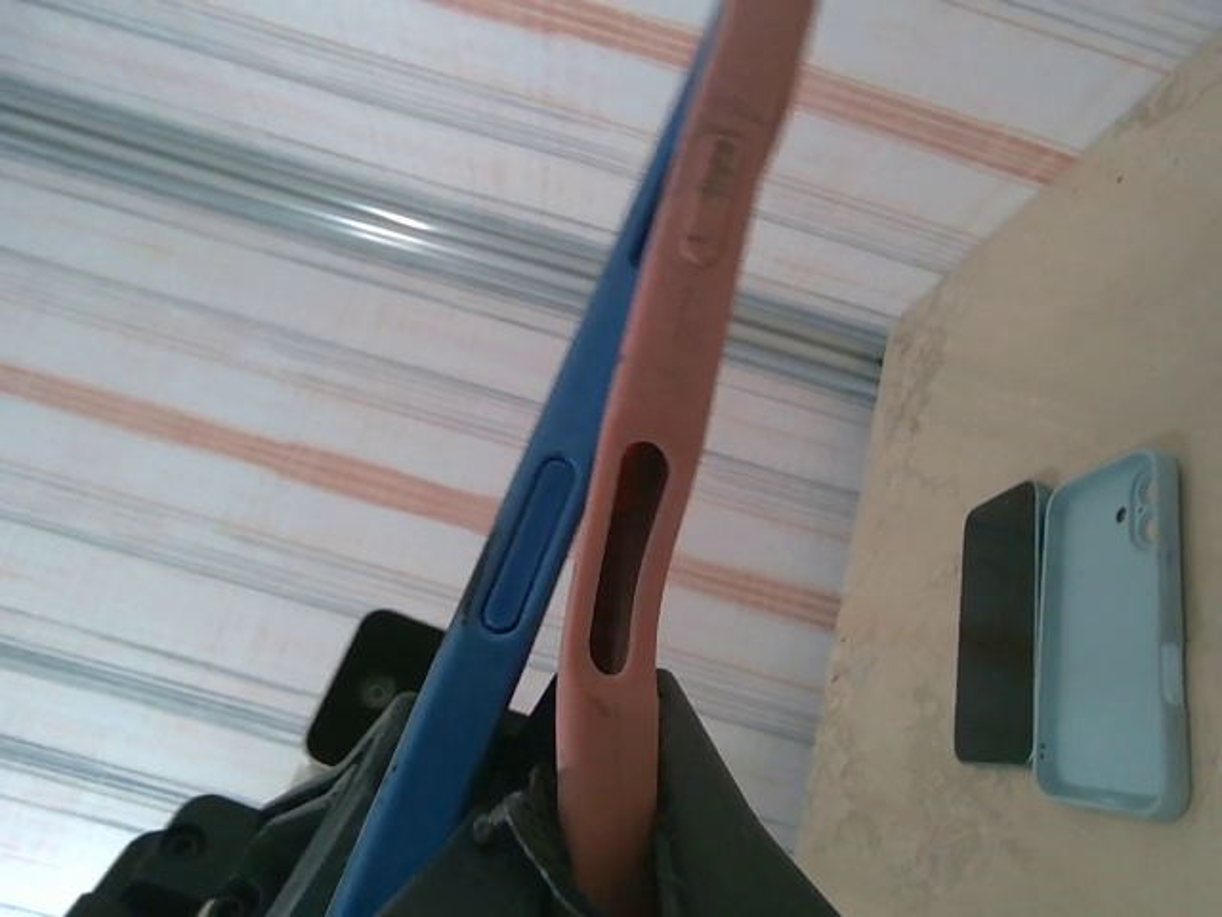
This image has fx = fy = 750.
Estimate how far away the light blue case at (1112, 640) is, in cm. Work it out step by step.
True span ≈ 15.0 cm
Edges: (1112, 463), (1112, 810)
Span in pixels = 810 - 463 = 347 px
Depth = focal length · true span / span in pixels = 750 · 15.0 / 347 = 32.4 cm
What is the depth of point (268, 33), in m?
0.57
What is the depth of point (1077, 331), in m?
0.42
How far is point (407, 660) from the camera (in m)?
0.19
